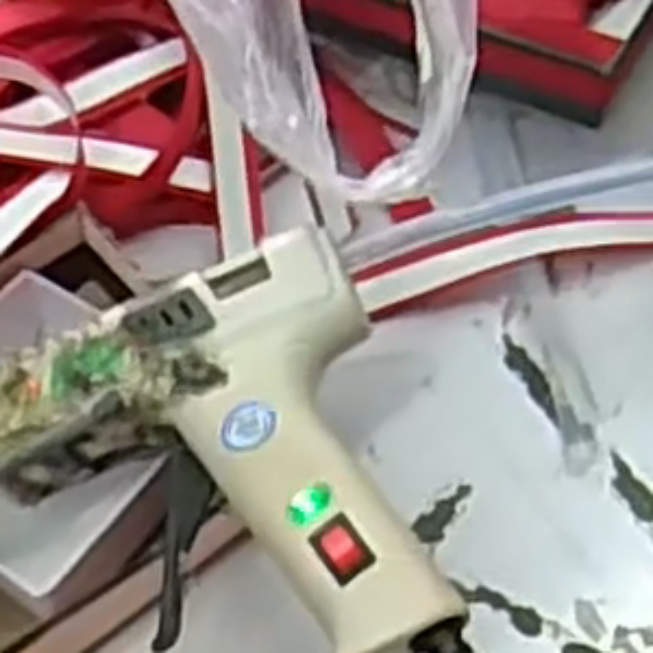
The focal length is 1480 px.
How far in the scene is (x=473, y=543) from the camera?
424 mm

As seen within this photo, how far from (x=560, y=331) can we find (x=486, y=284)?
0.093 ft

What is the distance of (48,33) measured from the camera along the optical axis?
0.48m

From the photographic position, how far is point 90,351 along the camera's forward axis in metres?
0.39

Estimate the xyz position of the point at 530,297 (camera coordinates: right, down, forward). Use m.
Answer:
(0.064, -0.009, 0.465)

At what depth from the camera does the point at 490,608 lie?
16.27 inches

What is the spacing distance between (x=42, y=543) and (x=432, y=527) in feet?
0.36

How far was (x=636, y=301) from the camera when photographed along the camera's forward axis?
0.47 metres

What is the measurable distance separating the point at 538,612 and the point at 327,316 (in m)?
0.10

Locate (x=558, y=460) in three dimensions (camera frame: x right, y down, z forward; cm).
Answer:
(6.8, 3.9, 43.9)

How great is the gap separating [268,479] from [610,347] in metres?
0.14

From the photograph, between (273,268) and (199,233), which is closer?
(273,268)

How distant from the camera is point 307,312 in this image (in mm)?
385

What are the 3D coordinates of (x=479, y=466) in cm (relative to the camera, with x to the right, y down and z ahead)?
(4.5, 4.1, 43.8)

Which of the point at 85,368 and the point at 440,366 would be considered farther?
the point at 440,366

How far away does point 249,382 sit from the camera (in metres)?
0.38

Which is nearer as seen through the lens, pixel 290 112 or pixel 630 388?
pixel 290 112

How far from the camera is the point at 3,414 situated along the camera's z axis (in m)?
0.39

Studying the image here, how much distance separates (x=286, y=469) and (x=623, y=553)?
111 mm

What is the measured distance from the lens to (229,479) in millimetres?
376

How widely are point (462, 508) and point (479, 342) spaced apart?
0.06m
